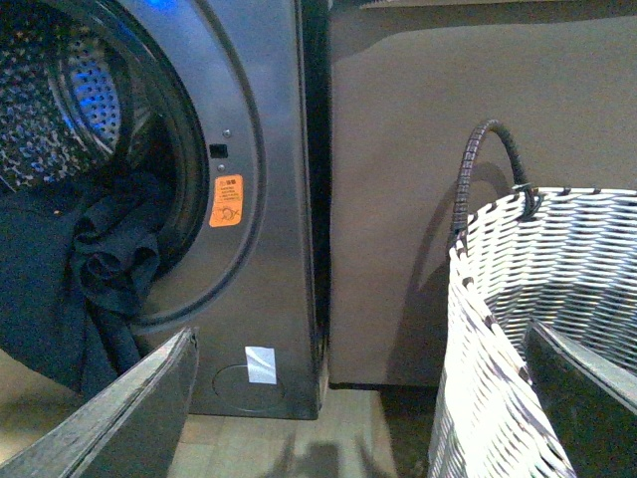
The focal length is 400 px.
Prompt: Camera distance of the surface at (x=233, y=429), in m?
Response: About 0.645 metres

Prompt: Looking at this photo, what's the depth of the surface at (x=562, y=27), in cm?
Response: About 34.6 centimetres

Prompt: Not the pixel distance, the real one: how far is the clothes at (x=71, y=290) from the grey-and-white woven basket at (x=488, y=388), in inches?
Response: About 19.4 inches

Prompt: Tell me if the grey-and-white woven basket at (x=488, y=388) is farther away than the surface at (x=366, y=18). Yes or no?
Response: No

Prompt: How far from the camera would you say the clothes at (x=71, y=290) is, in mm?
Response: About 500 millimetres

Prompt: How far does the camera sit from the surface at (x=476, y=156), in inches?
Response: About 12.4 inches

